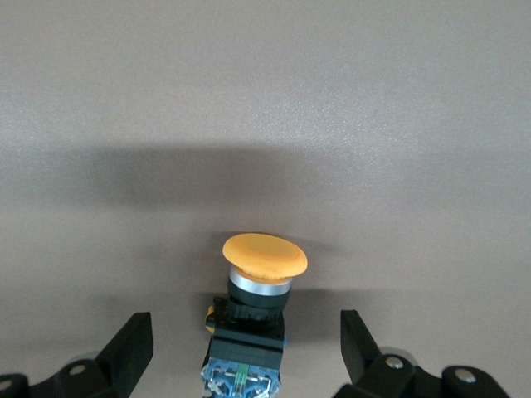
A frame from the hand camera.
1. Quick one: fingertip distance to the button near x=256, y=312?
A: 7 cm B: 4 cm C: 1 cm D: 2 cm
D
